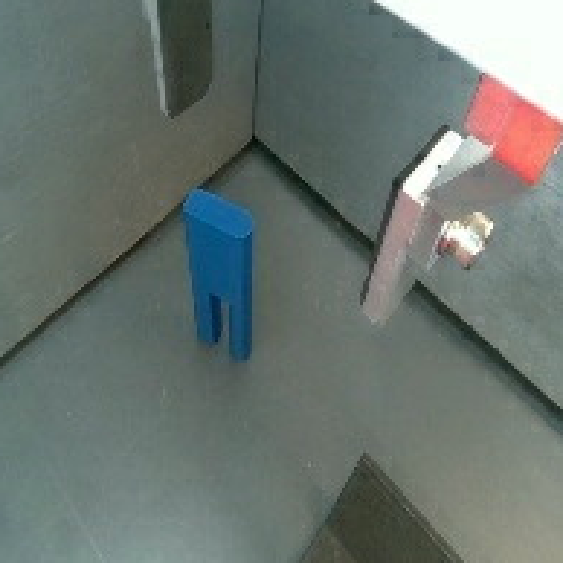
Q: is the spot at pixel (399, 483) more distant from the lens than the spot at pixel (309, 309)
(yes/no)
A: no
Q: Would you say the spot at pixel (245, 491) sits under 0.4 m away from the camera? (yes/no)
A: yes
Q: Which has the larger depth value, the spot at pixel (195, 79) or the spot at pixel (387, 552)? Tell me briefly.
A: The spot at pixel (387, 552), I'd say.
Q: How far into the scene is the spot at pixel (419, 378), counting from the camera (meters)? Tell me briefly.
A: Looks like 0.320 m.
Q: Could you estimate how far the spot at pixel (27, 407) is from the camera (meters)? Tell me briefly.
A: 0.288 m or so.
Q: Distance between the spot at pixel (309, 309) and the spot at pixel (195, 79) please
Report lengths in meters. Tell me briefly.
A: ~0.214 m
